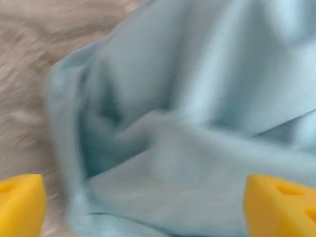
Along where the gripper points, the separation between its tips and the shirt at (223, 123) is 70 mm.
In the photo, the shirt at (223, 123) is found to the right of the gripper.
